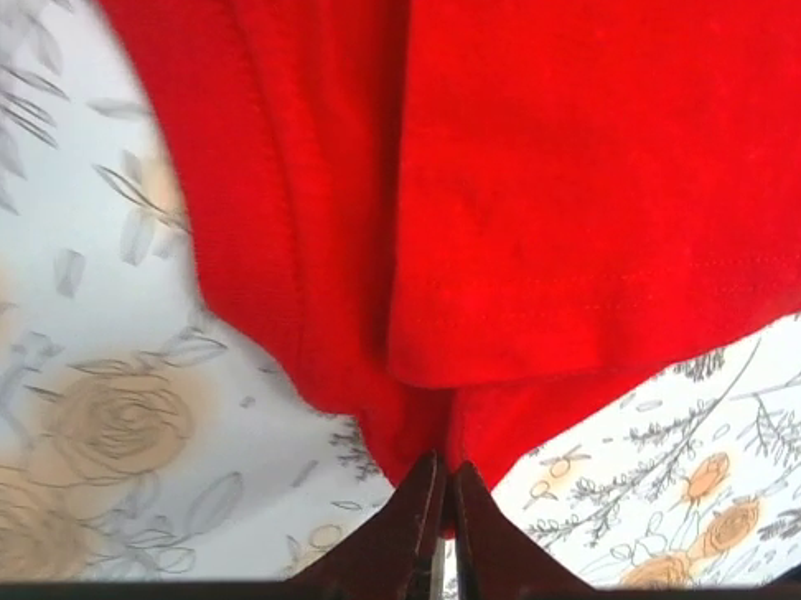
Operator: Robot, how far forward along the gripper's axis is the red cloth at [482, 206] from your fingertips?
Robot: 34 mm
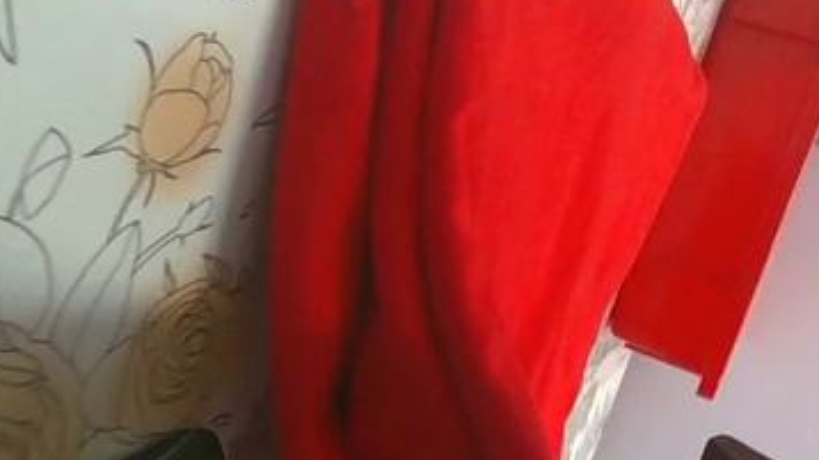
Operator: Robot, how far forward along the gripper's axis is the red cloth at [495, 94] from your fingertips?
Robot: 40 mm
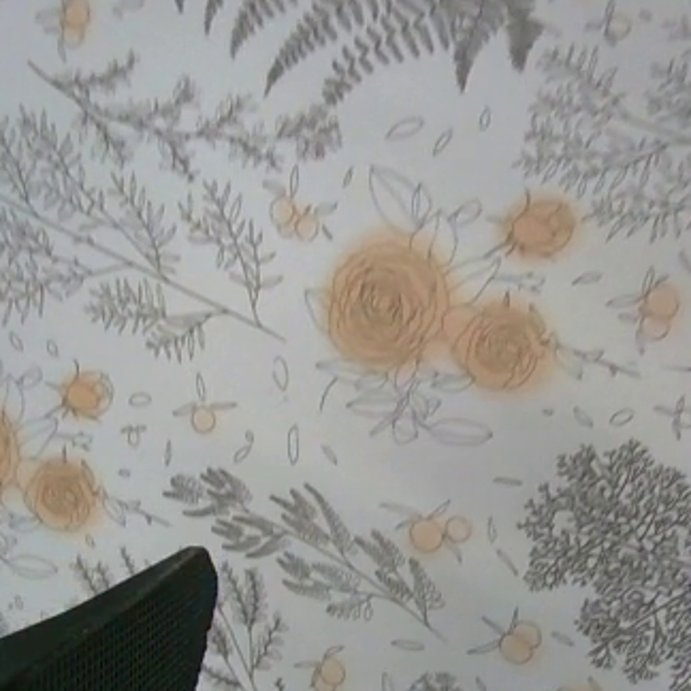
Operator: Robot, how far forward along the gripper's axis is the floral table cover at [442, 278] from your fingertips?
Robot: 140 mm
